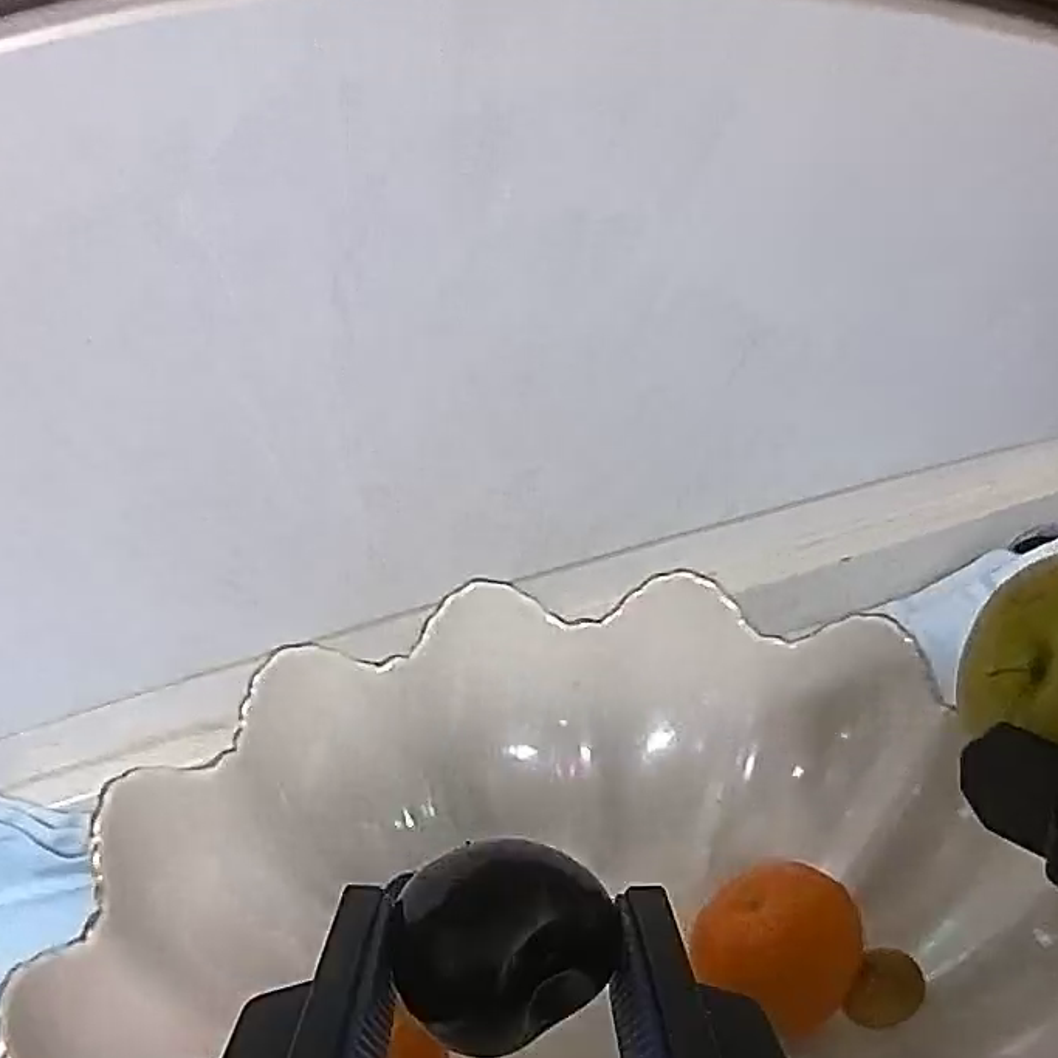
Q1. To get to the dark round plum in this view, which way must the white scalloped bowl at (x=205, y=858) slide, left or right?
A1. right

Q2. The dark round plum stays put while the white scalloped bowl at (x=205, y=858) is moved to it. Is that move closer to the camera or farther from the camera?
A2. closer

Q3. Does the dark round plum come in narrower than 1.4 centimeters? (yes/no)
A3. No.

